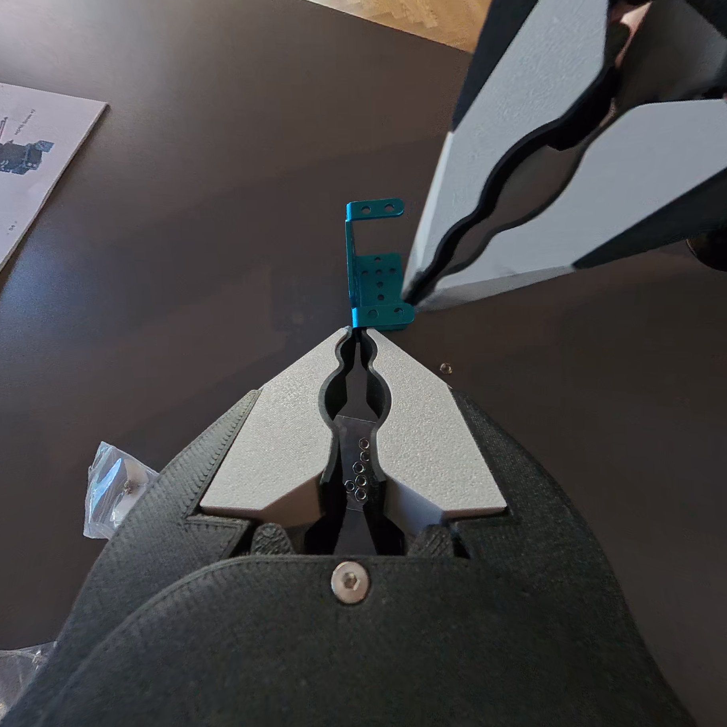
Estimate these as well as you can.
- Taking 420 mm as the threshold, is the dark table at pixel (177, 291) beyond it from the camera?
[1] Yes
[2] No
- [2]
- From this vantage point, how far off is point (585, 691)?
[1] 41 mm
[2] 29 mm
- [1]
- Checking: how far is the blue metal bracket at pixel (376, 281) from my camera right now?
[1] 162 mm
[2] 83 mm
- [1]
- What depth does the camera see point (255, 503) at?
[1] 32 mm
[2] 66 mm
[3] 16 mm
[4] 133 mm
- [2]
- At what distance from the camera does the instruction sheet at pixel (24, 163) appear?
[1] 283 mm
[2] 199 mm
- [2]
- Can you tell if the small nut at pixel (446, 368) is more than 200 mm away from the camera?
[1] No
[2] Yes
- [1]
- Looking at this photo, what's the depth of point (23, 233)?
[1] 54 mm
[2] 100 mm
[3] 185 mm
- [3]
